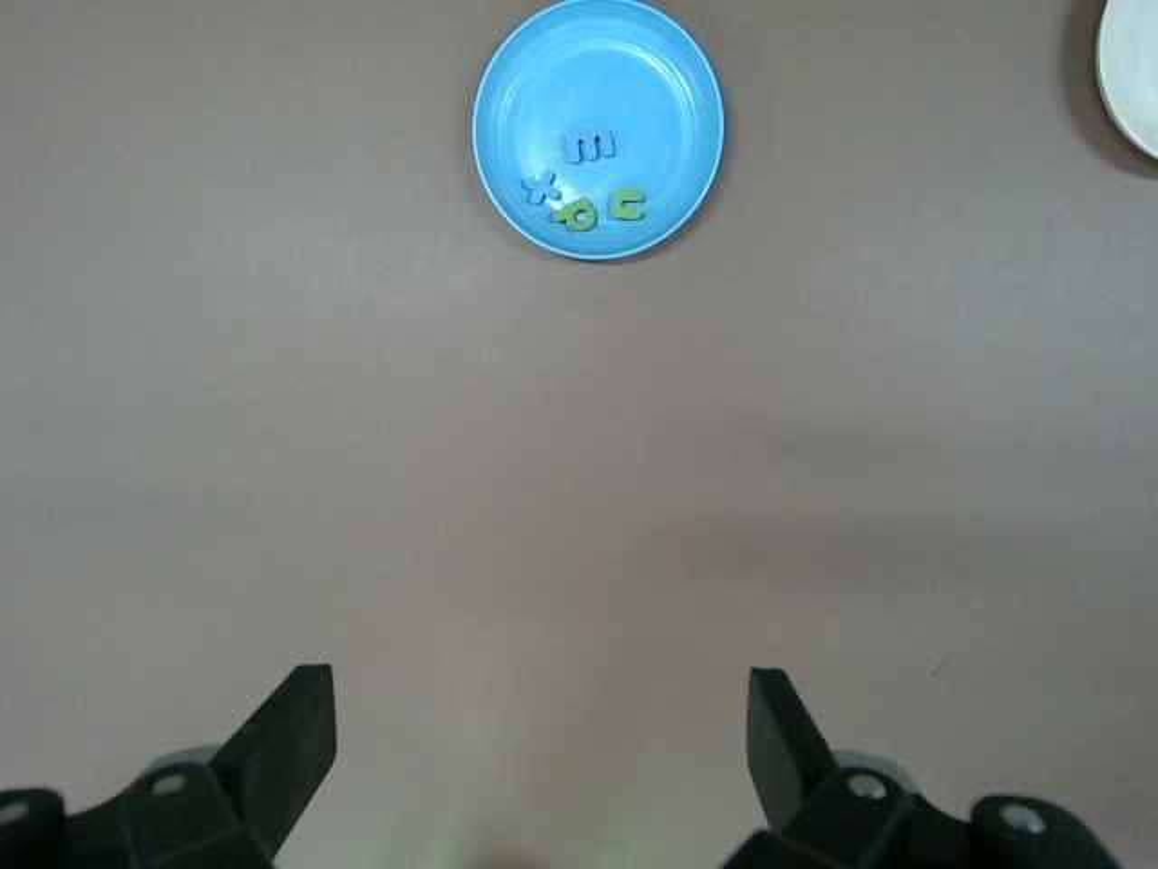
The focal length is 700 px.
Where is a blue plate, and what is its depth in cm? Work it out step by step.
Location: (681, 82)
Edge pixels: (471, 130), (724, 130)
Size in pixels = 724 - 471 = 253 px
Actual size: about 20.1 cm
Distance from the camera = focal length * actual size / size in pixels = 700 * 20.1 / 253 = 55.6 cm
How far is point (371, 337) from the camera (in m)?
0.61
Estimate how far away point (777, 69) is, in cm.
56.4
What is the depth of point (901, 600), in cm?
62.8
